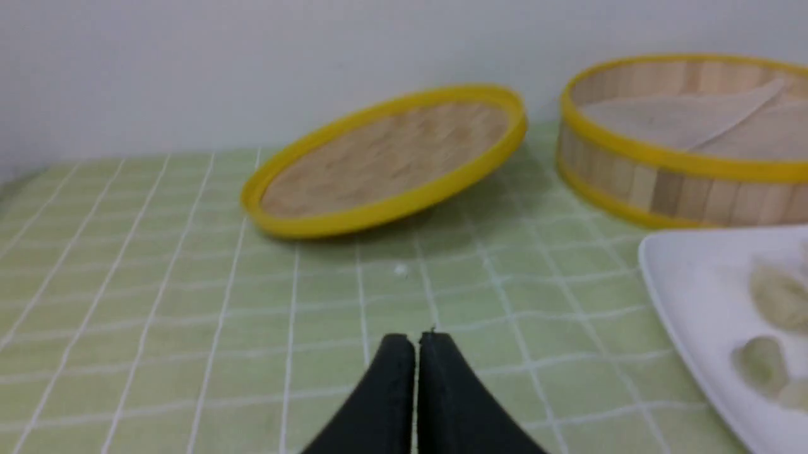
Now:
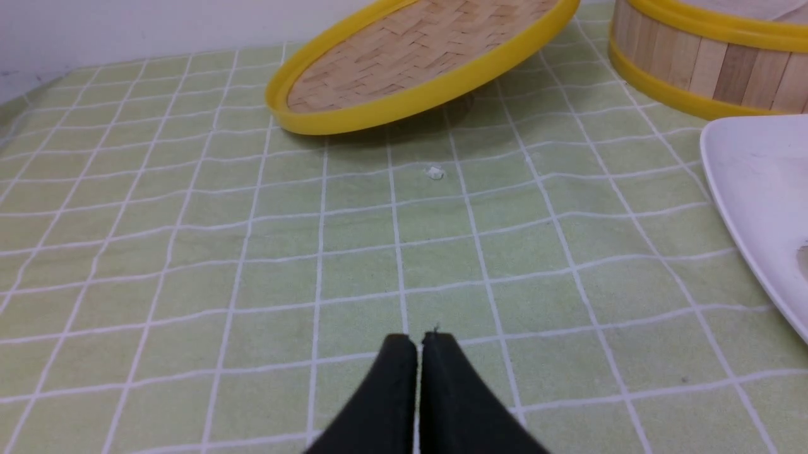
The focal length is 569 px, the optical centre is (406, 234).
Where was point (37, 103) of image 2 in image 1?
[13, 195]
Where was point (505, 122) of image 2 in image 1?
[465, 226]
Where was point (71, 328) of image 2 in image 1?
[38, 417]
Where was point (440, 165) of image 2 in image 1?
[405, 265]
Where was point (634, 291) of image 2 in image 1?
[586, 387]
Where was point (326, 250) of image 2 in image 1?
[295, 343]
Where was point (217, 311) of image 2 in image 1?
[186, 404]
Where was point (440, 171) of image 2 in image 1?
[406, 271]
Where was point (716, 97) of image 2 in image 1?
[652, 210]
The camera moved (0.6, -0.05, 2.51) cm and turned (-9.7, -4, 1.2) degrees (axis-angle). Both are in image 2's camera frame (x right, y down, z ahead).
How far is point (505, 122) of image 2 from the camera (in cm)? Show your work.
Same point in image 1: (465, 226)
Lens distortion: small
Corrected for the turn = (465, 226) rotated by (9.7, 4, -1.2) degrees = (506, 126)
Disparity in y = 126 - 122 = 4 px, too small to triangulate
Depth ~ 43.6 cm
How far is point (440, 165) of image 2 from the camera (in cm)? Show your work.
Same point in image 1: (405, 265)
Lens distortion: small
Corrected for the turn = (405, 265) rotated by (9.7, 4, -1.2) degrees = (445, 168)
Disparity in x = 445 - 440 = 5 px, too small to triangulate
Depth ~ 40.2 cm
